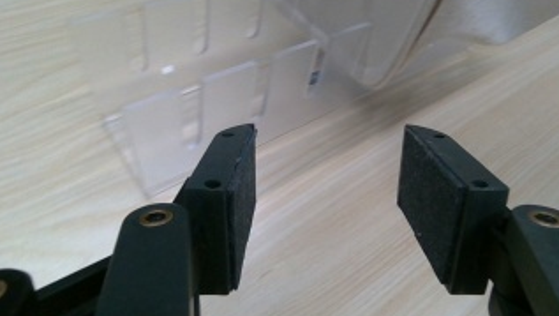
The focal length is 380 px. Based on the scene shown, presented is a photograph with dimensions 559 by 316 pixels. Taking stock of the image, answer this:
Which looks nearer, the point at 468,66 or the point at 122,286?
the point at 122,286

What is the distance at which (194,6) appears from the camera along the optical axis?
219mm

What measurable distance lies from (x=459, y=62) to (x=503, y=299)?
28.8 centimetres

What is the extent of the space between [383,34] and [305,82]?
53 millimetres

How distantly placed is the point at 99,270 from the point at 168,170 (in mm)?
131

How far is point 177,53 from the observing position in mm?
235

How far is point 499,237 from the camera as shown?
7.4cm

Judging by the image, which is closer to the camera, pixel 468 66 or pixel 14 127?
pixel 14 127

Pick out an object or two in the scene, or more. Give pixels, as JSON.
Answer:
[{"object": "clear rack", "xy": [194, 96]}]

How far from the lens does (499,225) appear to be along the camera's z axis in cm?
7.6

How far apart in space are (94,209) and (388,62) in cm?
18.1

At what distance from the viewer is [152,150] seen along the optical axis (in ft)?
0.602

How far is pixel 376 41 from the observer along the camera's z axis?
22.3 cm

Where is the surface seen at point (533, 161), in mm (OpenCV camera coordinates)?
(176, 2, 253)

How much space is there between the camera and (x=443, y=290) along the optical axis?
0.629ft

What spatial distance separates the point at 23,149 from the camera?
220mm

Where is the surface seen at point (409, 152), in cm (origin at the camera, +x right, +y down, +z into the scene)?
(3.7, -0.2, 10.6)

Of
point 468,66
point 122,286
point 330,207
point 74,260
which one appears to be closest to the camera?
point 122,286
